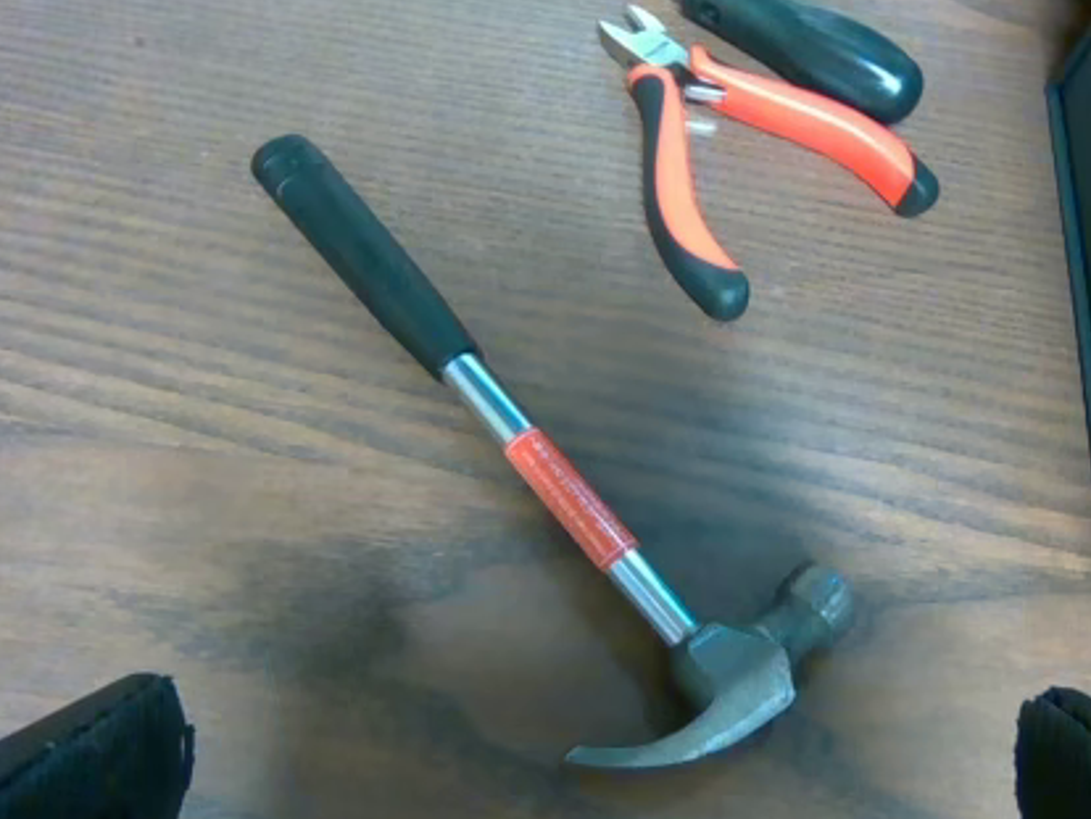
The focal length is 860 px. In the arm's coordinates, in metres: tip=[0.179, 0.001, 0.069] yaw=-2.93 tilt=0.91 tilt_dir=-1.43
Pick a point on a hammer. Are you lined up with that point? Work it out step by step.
Hammer: pixel (733, 662)
Spot straight below the gripper: (564, 778)
Error right in the picture ≈ 0.031 m
Error up in the picture ≈ 0.021 m
Picture right, in the arm's axes = (cos(yaw), sin(yaw)) = (cos(-2.93), sin(-2.93)) = (-0.978, -0.210)
Picture up, in the arm's axes = (-sin(yaw), cos(yaw)) = (0.210, -0.978)
Move = error right × picture right + error up × picture up = 0.031 × (-0.978, -0.210) + 0.021 × (0.210, -0.978) = (-0.026, -0.027) m
Goal = tip + move = (0.179, 0.001) + (-0.026, -0.027) = (0.153, -0.026) m
Distance to move = √((-0.026)² + (-0.027)²) = 0.037 m
Lined up (within 0.02 m)? 0.037 ≥ 0.02, so no
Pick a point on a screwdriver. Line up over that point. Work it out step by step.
Screwdriver: pixel (807, 43)
Spot straight below the gripper: (564, 778)
Error right in the picture ≈ 0.062 m
Error up in the picture ≈ 0.195 m
Picture right, in the arm's axes = (cos(yaw), sin(yaw)) = (cos(-2.93), sin(-2.93)) = (-0.978, -0.210)
Picture up, in the arm's axes = (-sin(yaw), cos(yaw)) = (0.210, -0.978)
Move = error right × picture right + error up × picture up = 0.062 × (-0.978, -0.210) + 0.195 × (0.210, -0.978) = (-0.020, -0.204) m
Goal = tip + move = (0.179, 0.001) + (-0.020, -0.204) = (0.159, -0.203) m
Distance to move = √((-0.020)² + (-0.204)²) = 0.205 m
Already lined up (within 0.02 m)? 0.205 ≥ 0.02, so no
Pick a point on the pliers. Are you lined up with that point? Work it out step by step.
Pliers: pixel (673, 72)
Spot straight below the gripper: (564, 778)
Error right in the picture ≈ 0.025 m
Error up in the picture ≈ 0.186 m
Picture right, in the arm's axes = (cos(yaw), sin(yaw)) = (cos(-2.93), sin(-2.93)) = (-0.978, -0.210)
Picture up, in the arm's axes = (-sin(yaw), cos(yaw)) = (0.210, -0.978)
Move = error right × picture right + error up × picture up = 0.025 × (-0.978, -0.210) + 0.186 × (0.210, -0.978) = (0.015, -0.187) m
Goal = tip + move = (0.179, 0.001) + (0.015, -0.187) = (0.194, -0.186) m
Distance to move = √(0.015² + (-0.187)²) = 0.188 m
Lined up (within 0.02 m)? 0.188 ≥ 0.02, so no
